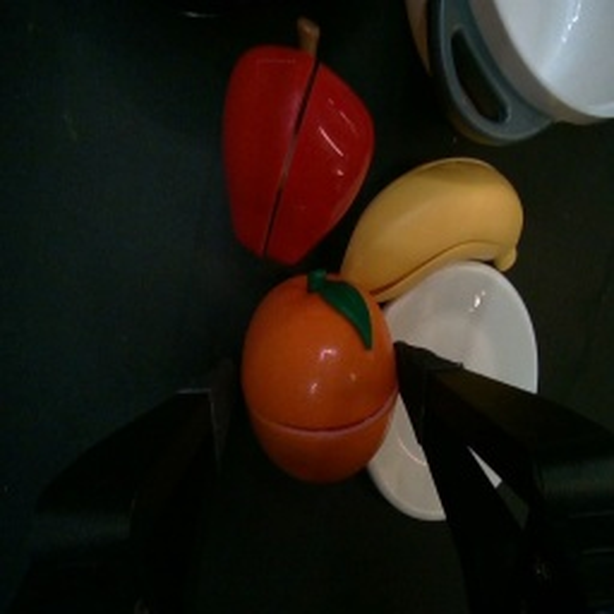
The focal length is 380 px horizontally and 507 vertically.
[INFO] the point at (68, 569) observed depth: 6.9 centimeters
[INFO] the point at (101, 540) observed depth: 6.9 centimeters
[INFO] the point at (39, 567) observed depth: 6.9 centimeters
